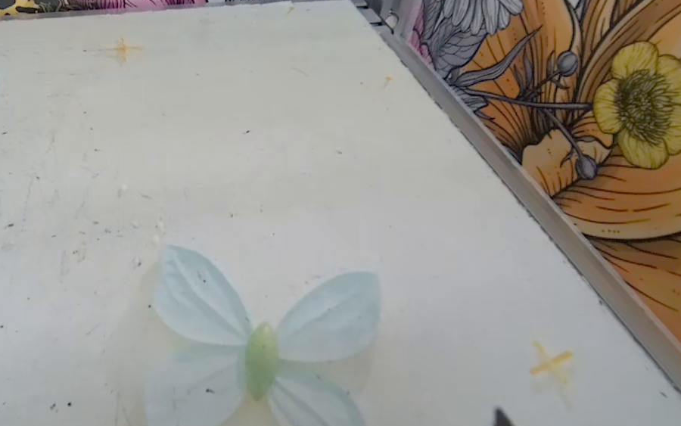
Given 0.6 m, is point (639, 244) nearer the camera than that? Yes
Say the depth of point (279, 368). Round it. ~21 cm
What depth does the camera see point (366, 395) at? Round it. ~21 cm
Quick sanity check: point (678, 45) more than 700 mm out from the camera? No
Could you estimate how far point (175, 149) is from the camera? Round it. ~28 cm
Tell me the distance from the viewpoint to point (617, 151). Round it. ~34 cm
